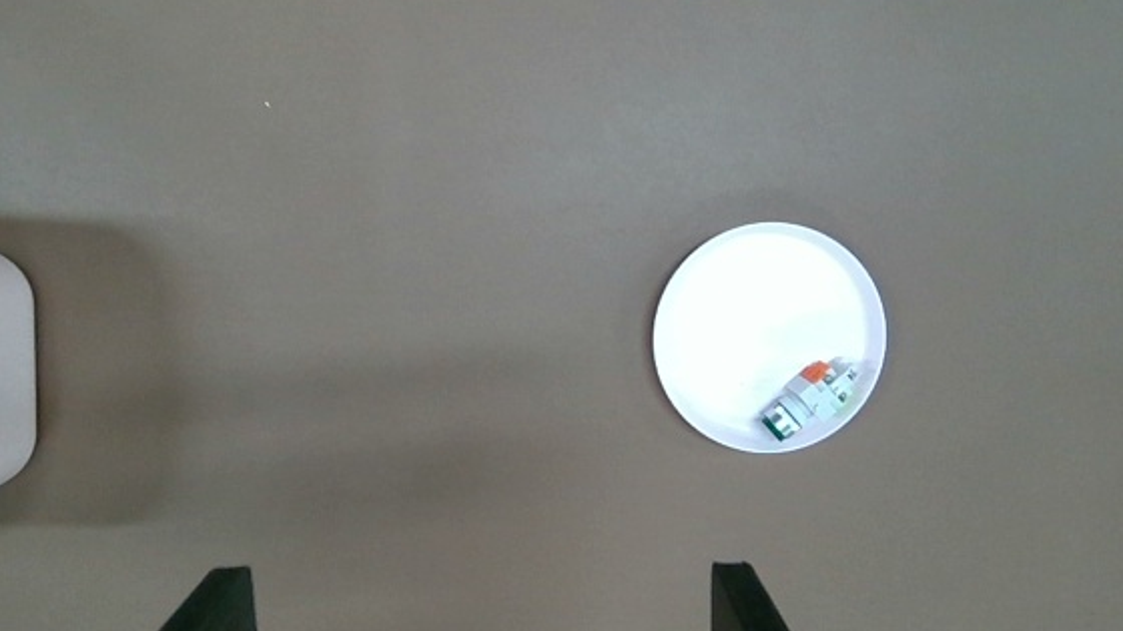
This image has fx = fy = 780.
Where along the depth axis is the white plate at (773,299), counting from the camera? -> 24.6 inches
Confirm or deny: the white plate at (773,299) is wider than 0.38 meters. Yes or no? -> no
